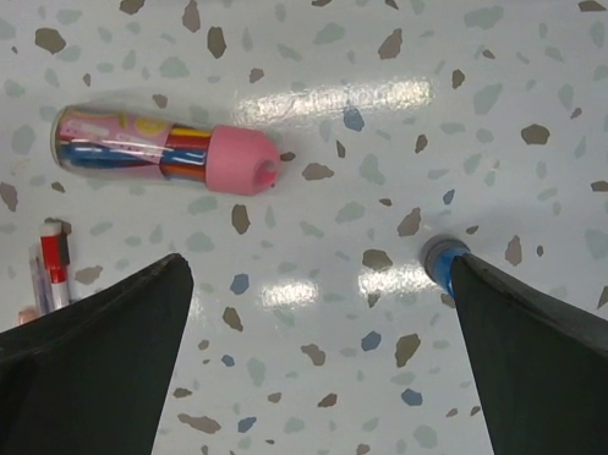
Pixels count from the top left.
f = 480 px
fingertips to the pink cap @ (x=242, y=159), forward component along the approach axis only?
About 120 millimeters.

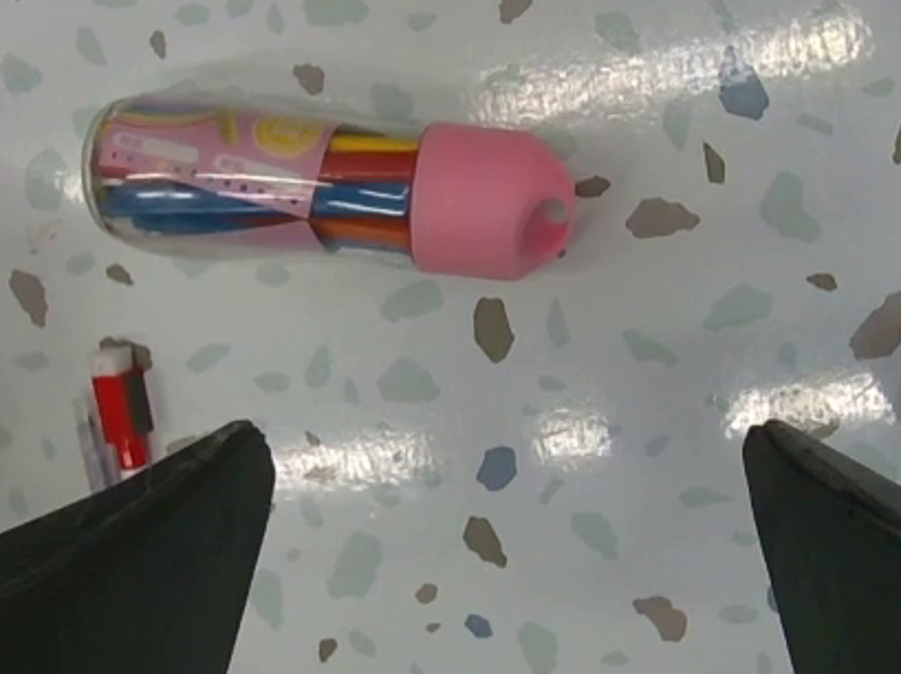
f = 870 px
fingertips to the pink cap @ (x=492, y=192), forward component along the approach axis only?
About 90 millimeters.

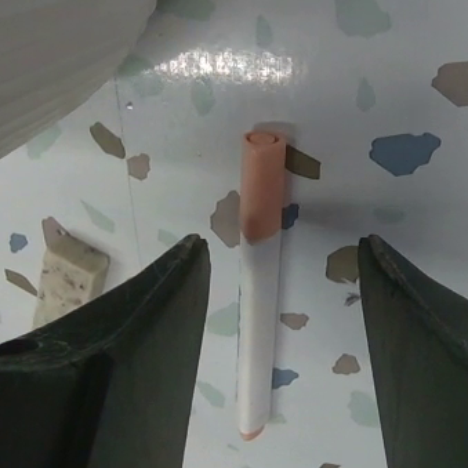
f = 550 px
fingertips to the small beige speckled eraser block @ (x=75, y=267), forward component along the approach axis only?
About 15 millimeters.

